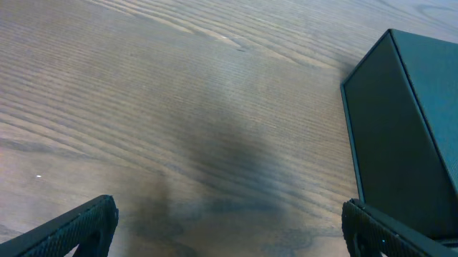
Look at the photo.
The box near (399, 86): how do the jaws need to move on all three axes to get there (centimeters)? Format: JSON Count left and up and forward as positive. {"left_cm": -13.7, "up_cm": 2.1, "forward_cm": 11.2}
